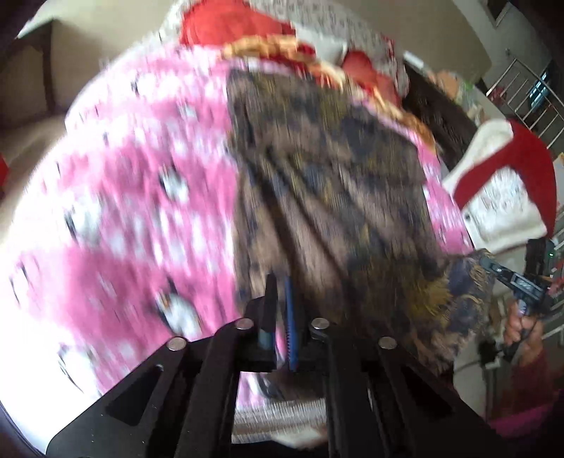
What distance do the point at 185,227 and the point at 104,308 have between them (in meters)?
0.113

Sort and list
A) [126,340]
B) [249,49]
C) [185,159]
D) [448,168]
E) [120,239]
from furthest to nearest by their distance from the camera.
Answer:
[448,168] > [249,49] > [185,159] > [120,239] > [126,340]

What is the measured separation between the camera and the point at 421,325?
247 millimetres

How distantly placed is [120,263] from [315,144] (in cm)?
29.8

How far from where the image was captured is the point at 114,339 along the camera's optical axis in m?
0.118

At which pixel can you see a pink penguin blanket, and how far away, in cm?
[134, 211], 17.8 cm

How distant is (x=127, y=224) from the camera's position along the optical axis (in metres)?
0.169

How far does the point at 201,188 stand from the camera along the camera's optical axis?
0.764 feet

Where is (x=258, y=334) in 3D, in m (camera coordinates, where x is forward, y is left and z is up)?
(0.077, 0.008, -0.040)

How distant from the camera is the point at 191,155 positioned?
24.5 centimetres

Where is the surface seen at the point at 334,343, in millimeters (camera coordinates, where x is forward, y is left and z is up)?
(67, -20, -40)

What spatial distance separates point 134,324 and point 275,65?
20.37 inches

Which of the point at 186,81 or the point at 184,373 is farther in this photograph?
the point at 186,81

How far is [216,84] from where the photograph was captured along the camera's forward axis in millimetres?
303

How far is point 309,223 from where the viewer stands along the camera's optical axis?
254 millimetres

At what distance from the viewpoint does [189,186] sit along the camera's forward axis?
0.226 m

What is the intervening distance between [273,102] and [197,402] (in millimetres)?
371

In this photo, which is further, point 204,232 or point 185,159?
point 185,159
